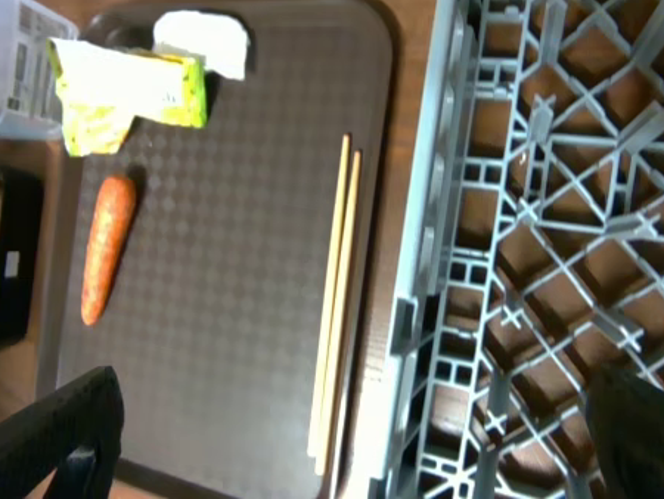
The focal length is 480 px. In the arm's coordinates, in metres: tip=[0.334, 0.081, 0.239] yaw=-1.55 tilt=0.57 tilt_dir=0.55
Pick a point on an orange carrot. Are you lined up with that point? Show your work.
Orange carrot: at (117, 194)
Going straight down, the gripper lands at: (471, 303)
Gap right in the image ≈ -0.284 m
Gap up in the image ≈ 0.082 m
Image right, in the arm's axes = (cos(yaw), sin(yaw)) = (cos(-1.55), sin(-1.55)) = (0.021, -1.000)
Image up, in the arm's axes = (-sin(yaw), cos(yaw)) = (1.000, 0.021)
Move = gap right · image right + gap up · image up = -0.284 · (0.021, -1.000) + 0.082 · (1.000, 0.021) = (0.076, 0.286) m
Goal = tip + move = (0.334, 0.081) + (0.076, 0.286) = (0.410, 0.367) m
Length of the move = √(0.076² + 0.286²) = 0.296 m
Lined up (within 0.02 m)? 0.296 ≥ 0.02, so no
